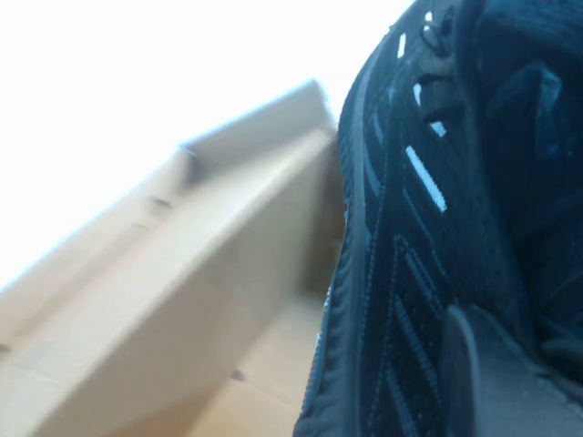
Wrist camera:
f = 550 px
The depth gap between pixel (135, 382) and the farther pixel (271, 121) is 6.3 inches.
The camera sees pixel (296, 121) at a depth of 19.0 inches.
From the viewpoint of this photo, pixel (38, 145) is 17.5 inches away.
